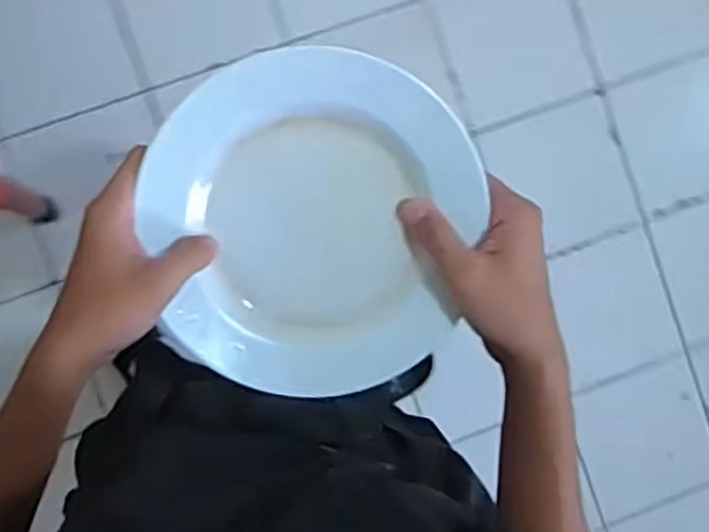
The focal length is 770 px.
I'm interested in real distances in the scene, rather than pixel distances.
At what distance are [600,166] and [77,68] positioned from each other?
43.37 inches

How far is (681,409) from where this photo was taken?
1.70 meters

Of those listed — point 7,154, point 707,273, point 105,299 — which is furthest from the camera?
point 707,273

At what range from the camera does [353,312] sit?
20.41 inches

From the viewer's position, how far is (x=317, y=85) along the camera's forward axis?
48.1 cm

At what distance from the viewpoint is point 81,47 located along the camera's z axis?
1518 mm

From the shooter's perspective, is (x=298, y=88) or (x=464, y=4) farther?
(x=464, y=4)

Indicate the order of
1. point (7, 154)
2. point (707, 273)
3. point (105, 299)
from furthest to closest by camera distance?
point (707, 273) > point (7, 154) > point (105, 299)

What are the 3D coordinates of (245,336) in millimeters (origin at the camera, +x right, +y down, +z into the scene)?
(-73, 47, 513)

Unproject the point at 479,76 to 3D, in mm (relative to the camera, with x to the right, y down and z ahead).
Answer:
(267, -405, 1646)

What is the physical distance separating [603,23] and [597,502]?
3.514 ft

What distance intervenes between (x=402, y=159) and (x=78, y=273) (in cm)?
21.3

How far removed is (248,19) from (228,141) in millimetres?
1173

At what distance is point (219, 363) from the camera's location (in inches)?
20.01

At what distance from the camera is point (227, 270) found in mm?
504

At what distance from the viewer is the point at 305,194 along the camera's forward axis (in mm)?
502

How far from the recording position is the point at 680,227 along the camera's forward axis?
1.65 m

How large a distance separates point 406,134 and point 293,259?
0.363 feet

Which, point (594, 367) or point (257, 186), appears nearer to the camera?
point (257, 186)

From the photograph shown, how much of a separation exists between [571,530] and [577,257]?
1.22 metres

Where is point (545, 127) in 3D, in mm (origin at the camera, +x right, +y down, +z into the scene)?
(408, -297, 1659)

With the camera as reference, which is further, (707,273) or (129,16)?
(707,273)

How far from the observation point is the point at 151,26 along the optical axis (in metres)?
1.51
